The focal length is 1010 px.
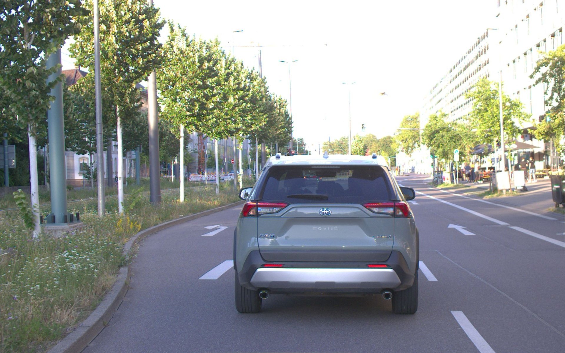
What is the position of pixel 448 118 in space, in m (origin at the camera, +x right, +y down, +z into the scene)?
(13.31, -4.31, 79.93)

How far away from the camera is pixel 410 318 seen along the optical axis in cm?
934

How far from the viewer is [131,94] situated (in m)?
27.7

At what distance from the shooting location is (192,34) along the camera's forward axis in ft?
122

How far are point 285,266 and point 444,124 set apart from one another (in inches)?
2821

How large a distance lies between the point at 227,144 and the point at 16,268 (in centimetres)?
3610

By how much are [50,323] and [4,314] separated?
423 mm

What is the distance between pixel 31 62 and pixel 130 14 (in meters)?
9.88

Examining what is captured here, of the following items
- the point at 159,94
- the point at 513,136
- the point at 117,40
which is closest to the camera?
the point at 117,40

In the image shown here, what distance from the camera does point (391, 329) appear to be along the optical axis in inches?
381

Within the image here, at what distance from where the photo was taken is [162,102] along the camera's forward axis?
32.2 meters

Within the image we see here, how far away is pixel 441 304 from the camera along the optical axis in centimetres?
1157

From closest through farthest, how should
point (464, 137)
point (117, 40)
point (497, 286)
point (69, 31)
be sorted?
1. point (497, 286)
2. point (69, 31)
3. point (117, 40)
4. point (464, 137)

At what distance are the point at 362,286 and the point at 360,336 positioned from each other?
0.70m

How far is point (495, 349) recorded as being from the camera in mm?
8671

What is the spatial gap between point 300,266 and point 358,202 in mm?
1201

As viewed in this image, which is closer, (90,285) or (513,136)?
(90,285)

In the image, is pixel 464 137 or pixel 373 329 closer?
pixel 373 329

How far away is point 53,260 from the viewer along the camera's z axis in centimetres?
1190

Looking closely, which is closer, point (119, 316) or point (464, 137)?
point (119, 316)

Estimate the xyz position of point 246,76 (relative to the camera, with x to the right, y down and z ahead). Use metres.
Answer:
(-1.60, -4.46, 47.19)

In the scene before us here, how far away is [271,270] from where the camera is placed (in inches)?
351

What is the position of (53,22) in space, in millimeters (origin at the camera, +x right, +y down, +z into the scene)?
(-3863, -2546, 17129)
